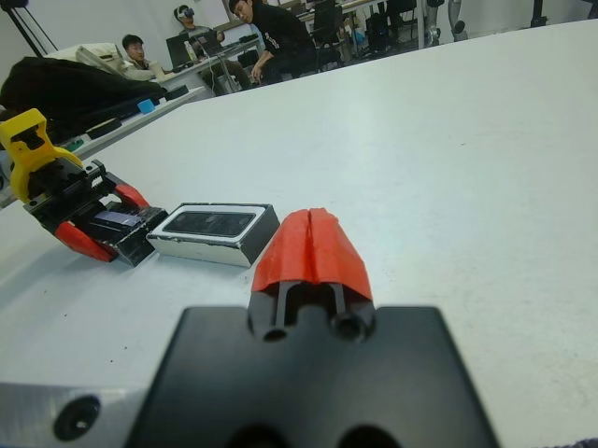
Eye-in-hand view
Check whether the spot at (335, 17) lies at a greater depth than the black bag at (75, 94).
Yes.
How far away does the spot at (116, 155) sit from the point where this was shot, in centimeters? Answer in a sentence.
In this image, the depth of the spot at (116, 155) is roughly 63.0 cm.
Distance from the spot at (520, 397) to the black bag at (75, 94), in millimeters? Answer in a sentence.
The vector from the black bag at (75, 94) to the spot at (520, 397) has a length of 1291 mm.
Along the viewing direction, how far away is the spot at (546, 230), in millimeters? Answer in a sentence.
From where the picture was taken, the spot at (546, 230) is about 148 mm away.
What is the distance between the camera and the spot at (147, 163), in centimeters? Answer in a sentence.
From the viewpoint of this photo, the spot at (147, 163) is 49.2 cm away.
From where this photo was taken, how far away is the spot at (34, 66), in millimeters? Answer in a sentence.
From the viewpoint of this photo, the spot at (34, 66) is 848 mm away.
